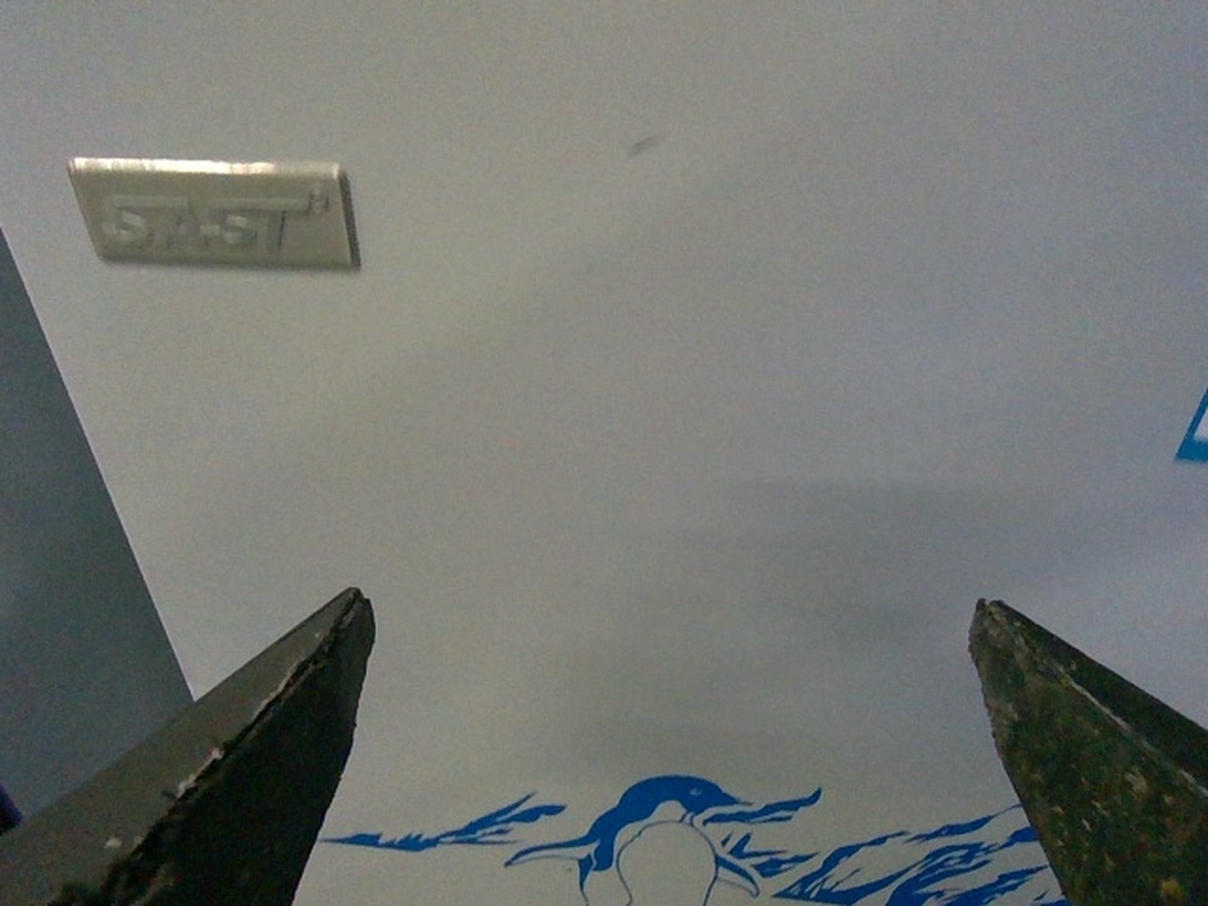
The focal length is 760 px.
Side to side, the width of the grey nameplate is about 26 millimetres.
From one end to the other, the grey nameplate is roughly 72 millimetres.
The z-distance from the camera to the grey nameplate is 187 millimetres.
